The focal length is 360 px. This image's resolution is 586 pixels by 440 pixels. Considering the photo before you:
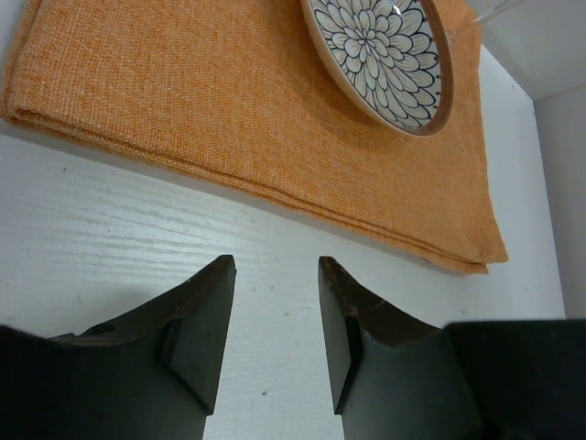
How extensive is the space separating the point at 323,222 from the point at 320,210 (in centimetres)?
2.6

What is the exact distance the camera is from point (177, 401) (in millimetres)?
77

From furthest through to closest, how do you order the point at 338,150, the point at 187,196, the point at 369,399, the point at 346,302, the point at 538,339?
the point at 338,150
the point at 187,196
the point at 346,302
the point at 369,399
the point at 538,339

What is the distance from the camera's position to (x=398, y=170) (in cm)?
33.0

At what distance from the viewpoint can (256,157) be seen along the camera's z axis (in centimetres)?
21.2

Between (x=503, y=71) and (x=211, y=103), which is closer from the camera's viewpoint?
(x=211, y=103)

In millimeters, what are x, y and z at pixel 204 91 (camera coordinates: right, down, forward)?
(-53, -78, 207)

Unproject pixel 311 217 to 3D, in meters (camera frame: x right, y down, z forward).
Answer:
(0.012, -0.005, 0.263)

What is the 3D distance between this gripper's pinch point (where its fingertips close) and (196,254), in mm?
72

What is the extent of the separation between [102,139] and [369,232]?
0.635ft

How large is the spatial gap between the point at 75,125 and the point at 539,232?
0.686m

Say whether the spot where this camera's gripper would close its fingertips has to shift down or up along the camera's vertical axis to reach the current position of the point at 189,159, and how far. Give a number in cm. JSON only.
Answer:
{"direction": "up", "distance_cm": 5.0}

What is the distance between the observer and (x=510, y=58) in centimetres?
63.4

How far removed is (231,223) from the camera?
0.717 feet

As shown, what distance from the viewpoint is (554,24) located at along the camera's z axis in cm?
56.1

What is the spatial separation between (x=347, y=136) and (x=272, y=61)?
0.271 feet

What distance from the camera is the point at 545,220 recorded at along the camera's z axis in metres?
0.638

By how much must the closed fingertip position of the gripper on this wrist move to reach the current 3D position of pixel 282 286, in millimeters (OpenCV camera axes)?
(-3, 24, 86)

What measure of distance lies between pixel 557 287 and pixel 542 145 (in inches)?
11.81

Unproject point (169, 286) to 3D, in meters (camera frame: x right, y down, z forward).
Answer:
(-0.066, 0.032, 0.188)

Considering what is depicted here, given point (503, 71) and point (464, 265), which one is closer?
point (464, 265)

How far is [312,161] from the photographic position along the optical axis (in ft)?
0.842

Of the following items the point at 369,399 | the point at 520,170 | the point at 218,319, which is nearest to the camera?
the point at 369,399

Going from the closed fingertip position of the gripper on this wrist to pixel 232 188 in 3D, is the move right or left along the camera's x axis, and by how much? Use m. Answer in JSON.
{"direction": "left", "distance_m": 0.031}

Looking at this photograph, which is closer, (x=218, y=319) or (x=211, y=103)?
(x=218, y=319)

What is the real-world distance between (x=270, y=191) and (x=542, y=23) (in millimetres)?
608

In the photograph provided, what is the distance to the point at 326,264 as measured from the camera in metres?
0.133
